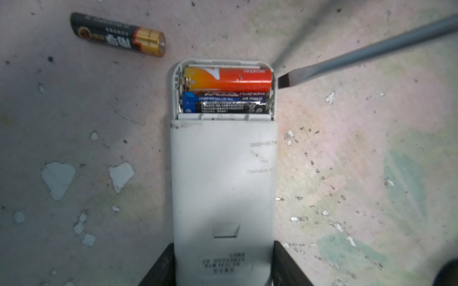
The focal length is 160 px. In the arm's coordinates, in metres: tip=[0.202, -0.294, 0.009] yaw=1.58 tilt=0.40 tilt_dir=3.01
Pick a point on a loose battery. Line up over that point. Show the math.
Loose battery: at (116, 34)
Where the gripper would land: (221, 249)
Offset right in the picture ~ -0.051 m
Offset up in the picture ~ 0.108 m
Picture right, in the arm's axes = (cos(yaw), sin(yaw)) = (cos(1.58), sin(1.58)) = (-0.009, 1.000)
Picture up, in the arm's axes = (-sin(yaw), cos(yaw)) = (-1.000, -0.009)
Move = offset right * picture right + offset up * picture up = -0.051 * (-0.009, 1.000) + 0.108 * (-1.000, -0.009) = (-0.108, -0.052) m
New position = tip + move = (0.202, -0.294) + (-0.108, -0.052) = (0.094, -0.346) m
Length of the move = sqrt((-0.108)**2 + (-0.052)**2) = 0.120 m
Lined up before moving (within 0.02 m)? 0.120 >= 0.02, so no
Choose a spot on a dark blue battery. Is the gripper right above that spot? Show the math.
Dark blue battery: at (223, 104)
Where the gripper would land: (221, 249)
Offset right in the picture ~ 0.001 m
Offset up in the picture ~ 0.075 m
Picture right, in the arm's axes = (cos(yaw), sin(yaw)) = (cos(1.58), sin(1.58)) = (-0.009, 1.000)
Picture up, in the arm's axes = (-sin(yaw), cos(yaw)) = (-1.000, -0.009)
Move = offset right * picture right + offset up * picture up = 0.001 * (-0.009, 1.000) + 0.075 * (-1.000, -0.009) = (-0.075, 0.000) m
New position = tip + move = (0.202, -0.294) + (-0.075, 0.000) = (0.127, -0.294) m
Length of the move = sqrt((-0.075)**2 + 0.000**2) = 0.075 m
Lined up (within 0.02 m)? 0.075 >= 0.02, so no
